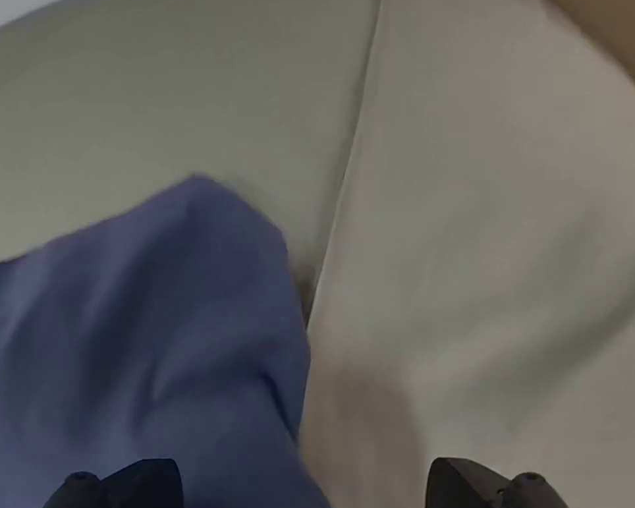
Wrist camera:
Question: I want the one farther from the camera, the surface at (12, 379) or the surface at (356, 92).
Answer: The surface at (356, 92), by depth.

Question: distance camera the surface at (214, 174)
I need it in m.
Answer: Close to 0.19 m.

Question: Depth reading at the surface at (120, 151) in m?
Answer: 0.21 m, roughly.

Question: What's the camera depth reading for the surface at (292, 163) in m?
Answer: Around 0.19 m.

